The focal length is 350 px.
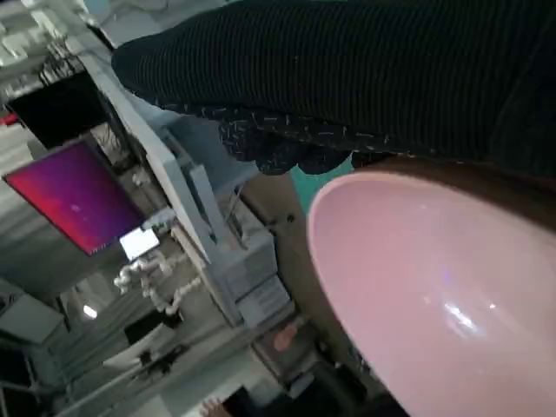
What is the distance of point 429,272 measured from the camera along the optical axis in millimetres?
168

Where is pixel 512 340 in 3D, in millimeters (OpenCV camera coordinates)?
(104, 59, 154)

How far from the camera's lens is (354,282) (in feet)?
0.557

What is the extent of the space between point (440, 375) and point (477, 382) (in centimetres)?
1.6

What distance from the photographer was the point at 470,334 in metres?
0.167

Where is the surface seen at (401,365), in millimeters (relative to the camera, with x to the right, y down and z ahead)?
(65, 82, 180)

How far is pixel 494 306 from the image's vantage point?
0.158 m

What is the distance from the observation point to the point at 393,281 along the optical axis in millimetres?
172

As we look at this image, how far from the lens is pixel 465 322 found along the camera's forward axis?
0.168 metres

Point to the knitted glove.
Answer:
(365, 78)

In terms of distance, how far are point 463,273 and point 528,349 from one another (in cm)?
3.8

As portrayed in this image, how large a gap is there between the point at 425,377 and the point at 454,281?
5.2cm

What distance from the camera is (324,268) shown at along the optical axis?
0.162m

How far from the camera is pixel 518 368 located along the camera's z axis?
0.151m

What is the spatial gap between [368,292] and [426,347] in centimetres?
4.2
